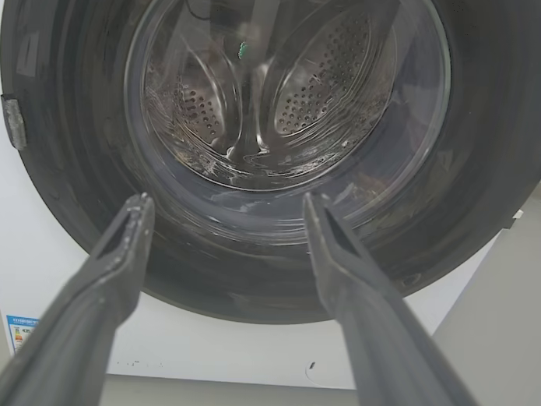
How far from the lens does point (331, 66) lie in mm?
413

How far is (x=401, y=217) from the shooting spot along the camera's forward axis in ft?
1.397

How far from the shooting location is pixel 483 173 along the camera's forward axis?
1.299 feet

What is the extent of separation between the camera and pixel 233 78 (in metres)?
0.415

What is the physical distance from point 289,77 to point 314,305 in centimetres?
26.4

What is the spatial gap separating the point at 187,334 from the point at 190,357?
2.15 inches

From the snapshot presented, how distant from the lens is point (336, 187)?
468mm

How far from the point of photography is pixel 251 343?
0.579 m

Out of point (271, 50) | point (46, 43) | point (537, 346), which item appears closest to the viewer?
point (46, 43)

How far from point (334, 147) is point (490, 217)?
0.180m

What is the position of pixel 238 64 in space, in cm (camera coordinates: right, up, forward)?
(-3.5, 15.1, 40.6)

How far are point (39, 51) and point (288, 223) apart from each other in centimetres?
31.2

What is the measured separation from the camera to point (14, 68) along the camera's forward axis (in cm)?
30.1

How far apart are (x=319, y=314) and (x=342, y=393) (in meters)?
0.310

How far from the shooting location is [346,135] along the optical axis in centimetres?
45.8

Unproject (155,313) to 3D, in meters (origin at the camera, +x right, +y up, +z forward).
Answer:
(-0.159, -0.153, 0.523)

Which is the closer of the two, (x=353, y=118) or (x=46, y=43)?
(x=46, y=43)

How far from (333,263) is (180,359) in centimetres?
57.5

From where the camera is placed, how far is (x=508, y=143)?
0.377 m

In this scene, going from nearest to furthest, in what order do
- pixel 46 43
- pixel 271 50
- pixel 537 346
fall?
pixel 46 43 < pixel 271 50 < pixel 537 346

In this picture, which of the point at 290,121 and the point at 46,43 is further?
the point at 290,121

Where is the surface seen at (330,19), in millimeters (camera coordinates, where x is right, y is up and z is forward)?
(59, 181, 373)
